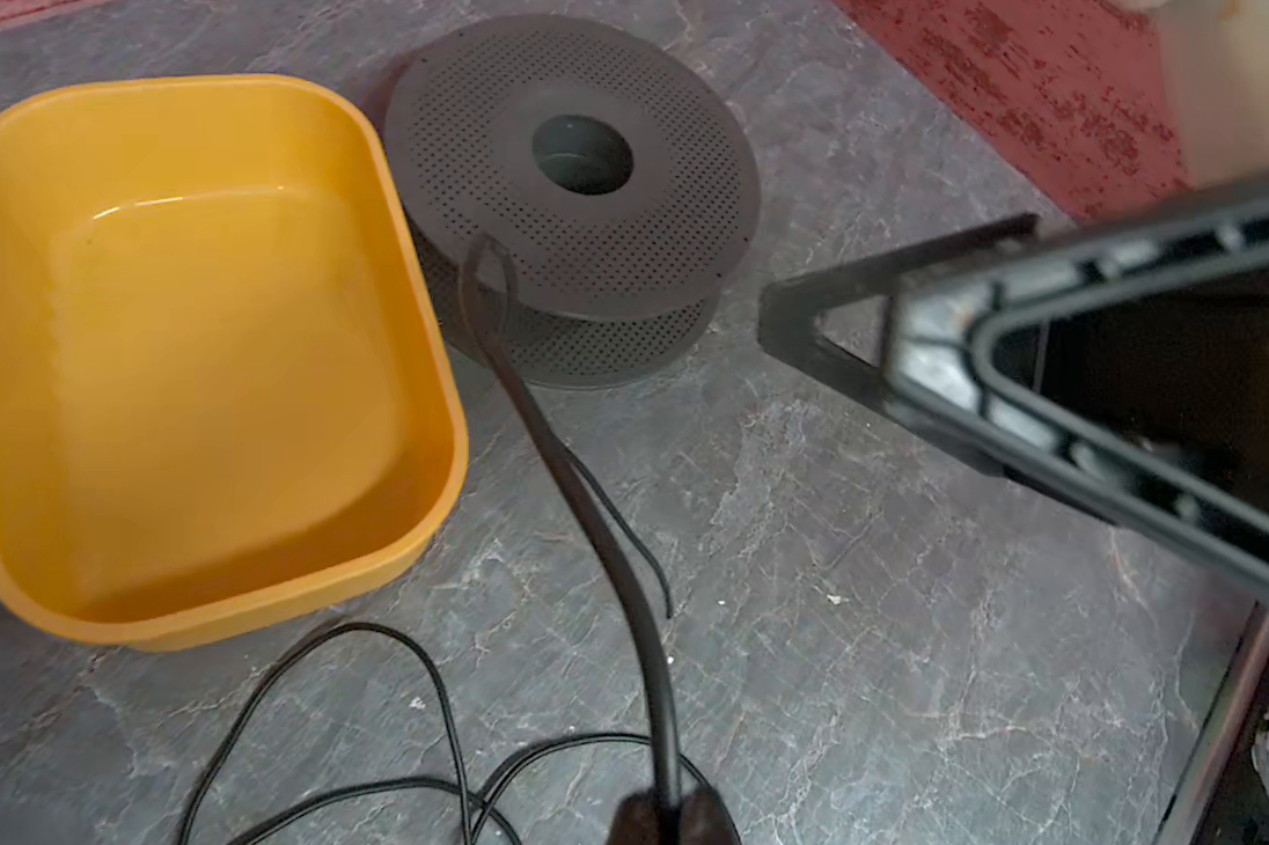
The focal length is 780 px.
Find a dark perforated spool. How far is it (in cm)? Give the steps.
Pixel: (620, 213)
Edges: (526, 16), (639, 375)
Size in the image = sqrt((639 - 526)^2 + (375 - 16)^2) = 376 px
Actual size ≈ 20.3 cm
Distance = focal length * actual size / size in the image = 780 * 20.3 / 376 = 42.1 cm
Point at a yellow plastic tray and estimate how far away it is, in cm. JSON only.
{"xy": [218, 440], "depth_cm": 35.8}
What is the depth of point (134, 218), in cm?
39.6
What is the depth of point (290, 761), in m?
0.310
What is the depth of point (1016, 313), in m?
0.112
